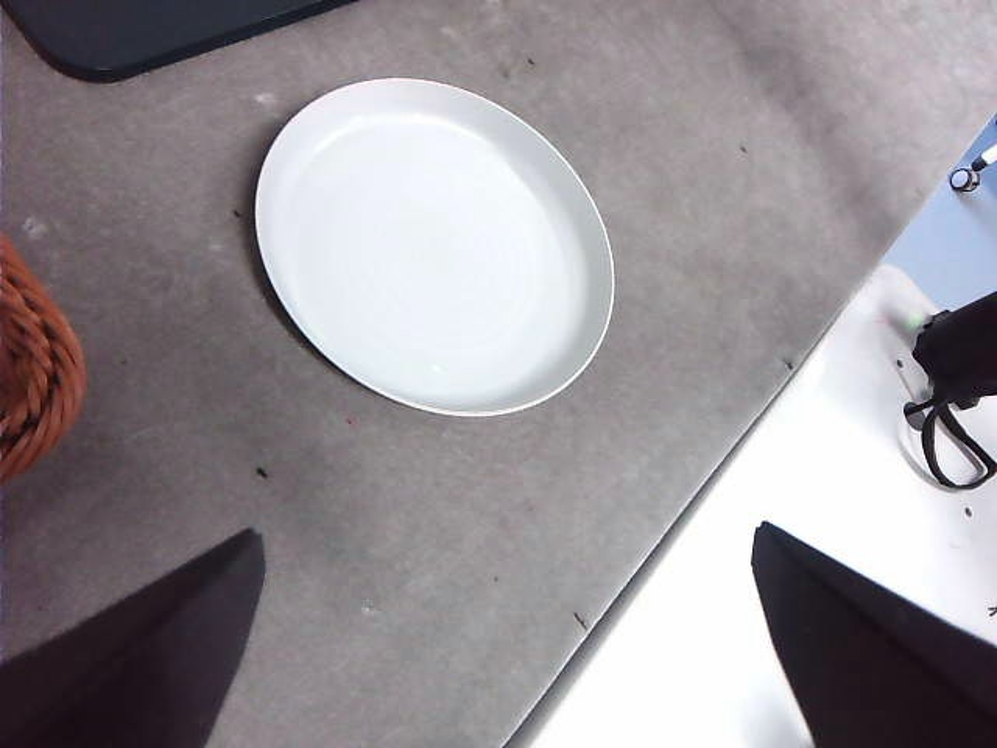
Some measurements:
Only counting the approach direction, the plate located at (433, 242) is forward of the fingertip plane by 0.260 m.
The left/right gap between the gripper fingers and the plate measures 0.040 m left.
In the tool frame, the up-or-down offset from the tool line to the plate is 0.007 m up.
